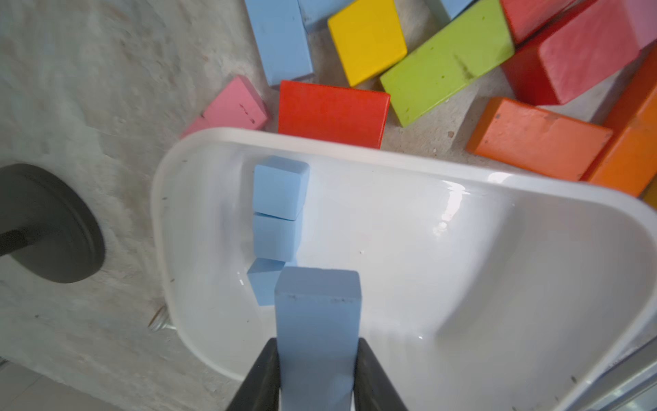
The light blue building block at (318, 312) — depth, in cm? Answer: 7.6 centimeters.
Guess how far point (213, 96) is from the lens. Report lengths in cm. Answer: 15.7 centimeters.
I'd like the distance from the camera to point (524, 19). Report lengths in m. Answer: 0.110 meters.
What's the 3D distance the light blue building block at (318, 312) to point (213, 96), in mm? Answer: 152 millimeters.
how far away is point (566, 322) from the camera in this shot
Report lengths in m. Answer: 0.119 meters.
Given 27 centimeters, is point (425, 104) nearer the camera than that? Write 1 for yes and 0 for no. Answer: 1
